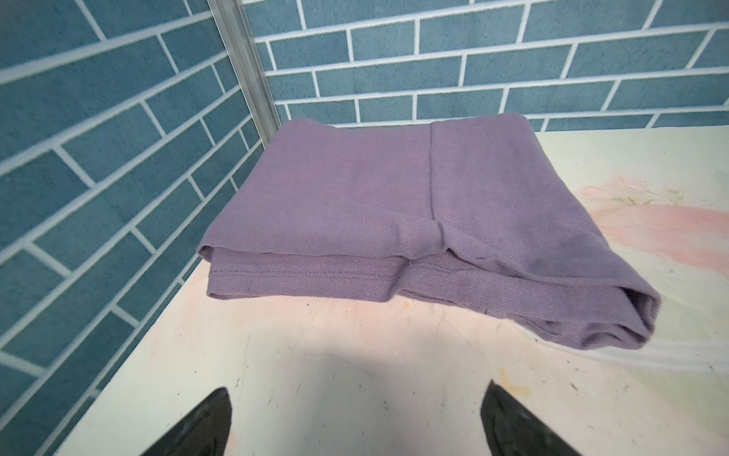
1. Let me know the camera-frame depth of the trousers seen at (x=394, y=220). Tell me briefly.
About 218 mm from the camera.
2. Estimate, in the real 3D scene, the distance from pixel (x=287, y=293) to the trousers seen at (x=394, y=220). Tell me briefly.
~106 mm
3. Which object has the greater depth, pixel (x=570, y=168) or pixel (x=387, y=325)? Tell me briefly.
It would be pixel (x=570, y=168).
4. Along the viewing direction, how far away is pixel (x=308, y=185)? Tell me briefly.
Roughly 270 mm from the viewpoint.
